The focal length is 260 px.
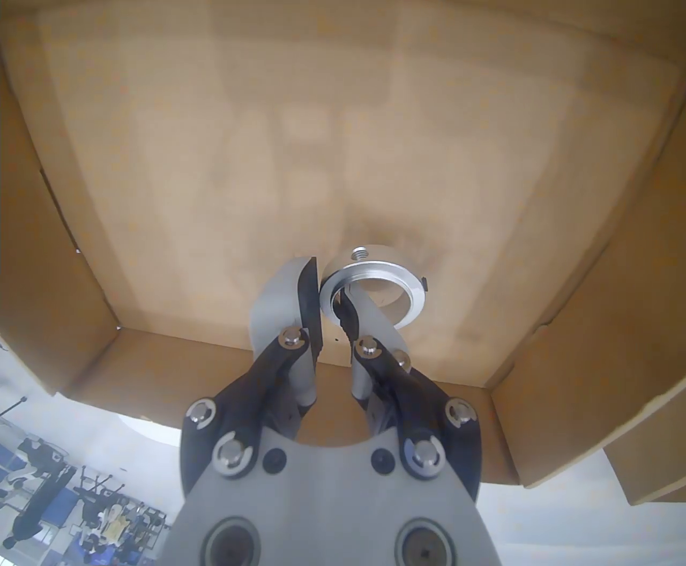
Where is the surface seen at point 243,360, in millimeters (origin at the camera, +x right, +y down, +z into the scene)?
(-68, 59, 196)

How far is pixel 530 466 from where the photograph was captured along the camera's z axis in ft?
0.453

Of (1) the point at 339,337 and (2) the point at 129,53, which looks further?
(1) the point at 339,337

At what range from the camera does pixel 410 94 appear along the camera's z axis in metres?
0.097

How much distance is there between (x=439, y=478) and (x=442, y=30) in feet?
0.453

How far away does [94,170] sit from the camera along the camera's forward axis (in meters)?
0.132

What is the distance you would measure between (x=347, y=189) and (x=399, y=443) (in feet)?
0.339

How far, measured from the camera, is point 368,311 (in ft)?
0.378

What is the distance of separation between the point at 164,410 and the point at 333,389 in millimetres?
114

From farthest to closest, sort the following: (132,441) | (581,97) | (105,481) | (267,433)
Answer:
(105,481) > (132,441) > (581,97) > (267,433)

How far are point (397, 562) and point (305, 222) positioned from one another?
126 millimetres

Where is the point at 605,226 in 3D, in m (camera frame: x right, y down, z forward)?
(0.127, -0.026, 0.110)

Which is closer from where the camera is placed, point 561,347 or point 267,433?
point 267,433

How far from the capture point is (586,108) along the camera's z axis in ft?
0.291

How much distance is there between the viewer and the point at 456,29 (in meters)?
0.084

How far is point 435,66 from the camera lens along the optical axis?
0.091 metres

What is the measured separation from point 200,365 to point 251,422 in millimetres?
148

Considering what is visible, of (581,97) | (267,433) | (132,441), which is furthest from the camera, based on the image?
(132,441)

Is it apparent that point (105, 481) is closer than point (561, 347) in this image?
No

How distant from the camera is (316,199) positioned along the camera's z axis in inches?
4.97

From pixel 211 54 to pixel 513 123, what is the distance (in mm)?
124

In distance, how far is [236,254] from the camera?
5.96 inches

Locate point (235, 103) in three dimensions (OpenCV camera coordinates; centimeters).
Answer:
(-4.2, -7.7, 10.7)
